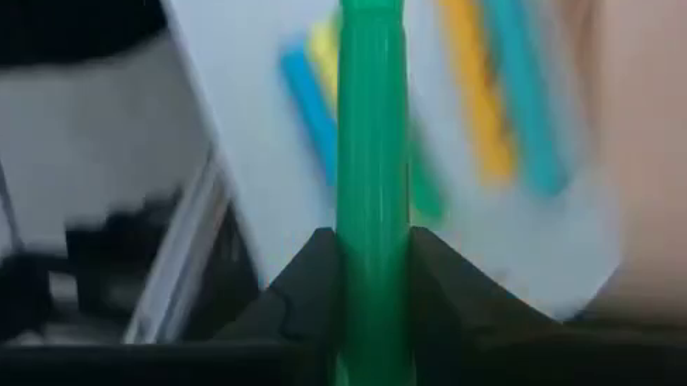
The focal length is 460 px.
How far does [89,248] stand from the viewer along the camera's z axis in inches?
15.32

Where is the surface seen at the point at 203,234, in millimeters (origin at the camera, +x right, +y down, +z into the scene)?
(-80, 24, 260)

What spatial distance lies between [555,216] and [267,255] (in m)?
0.142

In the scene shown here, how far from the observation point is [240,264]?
269 mm

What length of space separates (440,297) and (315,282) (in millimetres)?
20

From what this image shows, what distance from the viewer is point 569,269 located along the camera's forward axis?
236 mm

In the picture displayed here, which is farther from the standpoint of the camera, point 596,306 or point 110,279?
point 110,279

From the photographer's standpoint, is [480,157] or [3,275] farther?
[3,275]

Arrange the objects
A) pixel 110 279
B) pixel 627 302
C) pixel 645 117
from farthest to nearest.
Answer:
pixel 110 279 > pixel 627 302 > pixel 645 117

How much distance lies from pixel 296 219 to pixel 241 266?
0.057 metres

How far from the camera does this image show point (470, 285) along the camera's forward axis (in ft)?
0.256

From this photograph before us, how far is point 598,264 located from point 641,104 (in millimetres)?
78

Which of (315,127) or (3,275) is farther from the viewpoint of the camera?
(3,275)

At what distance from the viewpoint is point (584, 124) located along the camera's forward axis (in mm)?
215

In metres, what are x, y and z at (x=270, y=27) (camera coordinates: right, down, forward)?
(-0.042, -0.095, 0.257)

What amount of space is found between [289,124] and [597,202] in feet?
0.522

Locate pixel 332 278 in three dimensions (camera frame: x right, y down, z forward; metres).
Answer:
(-0.002, 0.015, 0.080)

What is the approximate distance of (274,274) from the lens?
211mm

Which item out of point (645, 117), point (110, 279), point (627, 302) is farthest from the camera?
point (110, 279)

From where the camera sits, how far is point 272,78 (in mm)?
251

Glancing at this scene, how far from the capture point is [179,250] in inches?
9.98

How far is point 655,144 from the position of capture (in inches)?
8.15

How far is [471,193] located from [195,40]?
0.512ft
